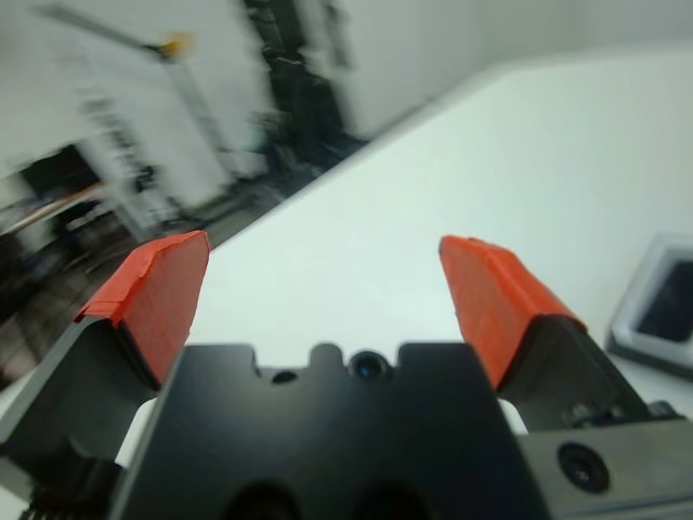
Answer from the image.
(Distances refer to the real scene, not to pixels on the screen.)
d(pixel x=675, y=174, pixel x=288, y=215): 1.7 feet
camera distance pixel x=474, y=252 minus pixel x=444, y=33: -9.5 feet
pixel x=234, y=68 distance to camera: 9.3 feet
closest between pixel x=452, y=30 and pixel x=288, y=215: pixel x=288, y=215
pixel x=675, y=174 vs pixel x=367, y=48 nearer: pixel x=675, y=174
